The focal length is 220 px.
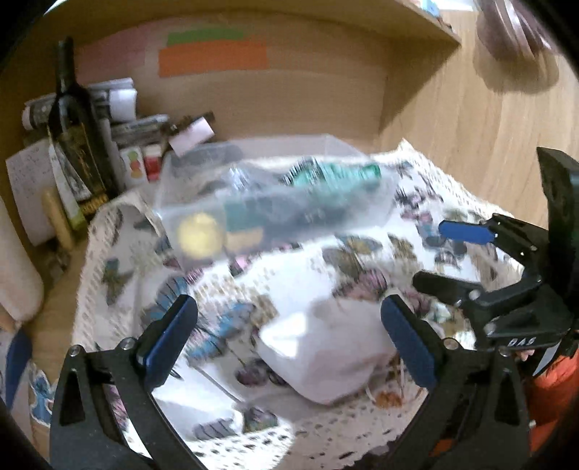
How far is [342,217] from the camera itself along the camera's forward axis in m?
0.244

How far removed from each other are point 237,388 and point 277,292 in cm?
9.1

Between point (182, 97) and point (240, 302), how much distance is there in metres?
0.374

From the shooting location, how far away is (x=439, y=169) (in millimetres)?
381

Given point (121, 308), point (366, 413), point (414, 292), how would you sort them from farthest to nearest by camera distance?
point (414, 292) > point (121, 308) > point (366, 413)

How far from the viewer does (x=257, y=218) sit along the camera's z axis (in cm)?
19.6

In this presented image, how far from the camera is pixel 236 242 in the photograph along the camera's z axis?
0.670ft

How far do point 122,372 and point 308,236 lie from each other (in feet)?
0.696

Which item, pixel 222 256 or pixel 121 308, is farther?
pixel 222 256

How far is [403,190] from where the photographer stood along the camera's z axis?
0.358 meters

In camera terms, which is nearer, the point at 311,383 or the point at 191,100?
the point at 311,383

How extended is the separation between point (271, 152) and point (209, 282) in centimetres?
22.4

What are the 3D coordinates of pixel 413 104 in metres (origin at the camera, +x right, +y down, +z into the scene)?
(0.286, -0.300, 0.389)

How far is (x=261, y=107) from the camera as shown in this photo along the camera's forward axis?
1.292 feet

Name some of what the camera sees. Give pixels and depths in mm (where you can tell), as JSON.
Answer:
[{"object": "yellow soft ball", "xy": [196, 233], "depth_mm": 178}, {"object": "dark wine bottle", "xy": [74, 120]}, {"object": "clear plastic box", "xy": [379, 201]}, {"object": "butterfly cloth", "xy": [120, 231], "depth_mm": 225}]

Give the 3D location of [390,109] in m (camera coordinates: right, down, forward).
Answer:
(0.256, -0.319, 0.459)

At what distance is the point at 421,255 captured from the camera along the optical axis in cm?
23.5

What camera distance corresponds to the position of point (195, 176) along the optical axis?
1.028 ft
